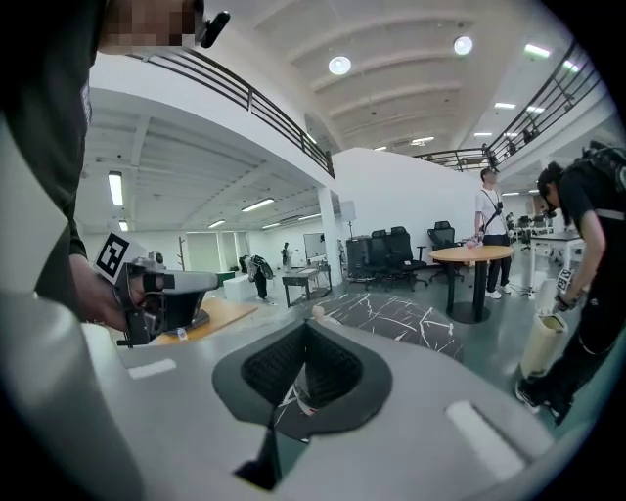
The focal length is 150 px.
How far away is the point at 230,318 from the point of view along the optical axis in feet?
4.23

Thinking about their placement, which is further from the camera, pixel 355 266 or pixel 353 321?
pixel 355 266

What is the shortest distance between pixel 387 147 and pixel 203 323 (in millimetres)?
9390

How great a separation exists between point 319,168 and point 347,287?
2.72m

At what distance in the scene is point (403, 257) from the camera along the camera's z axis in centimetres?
252.5

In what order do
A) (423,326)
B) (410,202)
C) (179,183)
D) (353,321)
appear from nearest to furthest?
(423,326), (353,321), (179,183), (410,202)

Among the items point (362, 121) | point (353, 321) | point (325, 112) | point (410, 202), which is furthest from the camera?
point (362, 121)

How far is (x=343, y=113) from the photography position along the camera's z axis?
15.312 ft

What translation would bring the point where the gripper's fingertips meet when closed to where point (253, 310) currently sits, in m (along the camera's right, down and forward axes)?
(-0.595, 0.620, 1.369)

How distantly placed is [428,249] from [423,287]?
138.0 cm

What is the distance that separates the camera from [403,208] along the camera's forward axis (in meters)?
3.31

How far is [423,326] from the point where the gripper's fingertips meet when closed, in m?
0.58

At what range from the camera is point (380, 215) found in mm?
3595

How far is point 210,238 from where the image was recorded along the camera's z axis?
5.87m

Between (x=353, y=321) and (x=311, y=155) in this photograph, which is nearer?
(x=353, y=321)

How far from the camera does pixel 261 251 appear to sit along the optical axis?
22.585ft

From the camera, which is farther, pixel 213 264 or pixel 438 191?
pixel 213 264

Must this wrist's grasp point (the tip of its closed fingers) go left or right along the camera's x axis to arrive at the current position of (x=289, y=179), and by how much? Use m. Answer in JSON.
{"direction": "left", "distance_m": 0.475}

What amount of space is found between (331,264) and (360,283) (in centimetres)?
78.3

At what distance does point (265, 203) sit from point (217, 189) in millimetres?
1212

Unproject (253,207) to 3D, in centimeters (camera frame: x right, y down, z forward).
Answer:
(-155.0, -112.2, 389.6)

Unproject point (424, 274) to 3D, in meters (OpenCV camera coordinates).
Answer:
(2.550, 0.579, 2.773)

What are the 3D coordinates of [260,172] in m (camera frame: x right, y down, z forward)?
(-0.904, -1.397, 2.492)

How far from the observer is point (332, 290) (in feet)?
9.86

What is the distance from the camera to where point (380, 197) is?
3.56 m

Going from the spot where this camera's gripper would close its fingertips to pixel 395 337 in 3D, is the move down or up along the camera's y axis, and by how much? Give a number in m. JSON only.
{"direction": "down", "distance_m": 0.253}

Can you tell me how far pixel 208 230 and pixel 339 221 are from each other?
5675mm
